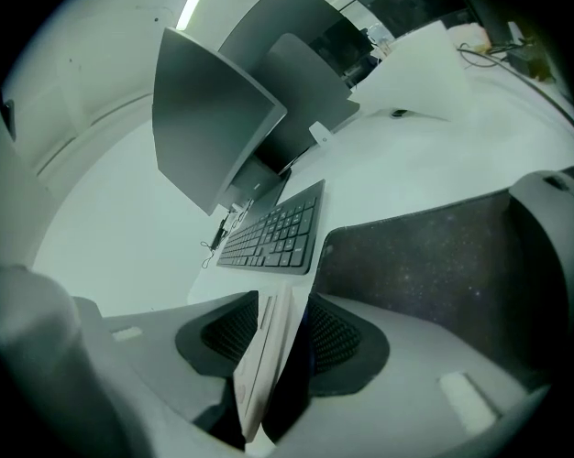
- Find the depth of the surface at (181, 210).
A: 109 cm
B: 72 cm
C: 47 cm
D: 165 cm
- A: 109 cm
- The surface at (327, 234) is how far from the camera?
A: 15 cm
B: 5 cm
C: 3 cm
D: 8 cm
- A: 15 cm
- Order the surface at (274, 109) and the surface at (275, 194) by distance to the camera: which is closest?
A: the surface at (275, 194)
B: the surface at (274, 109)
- B: the surface at (274, 109)
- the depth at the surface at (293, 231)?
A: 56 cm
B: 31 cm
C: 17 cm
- C: 17 cm
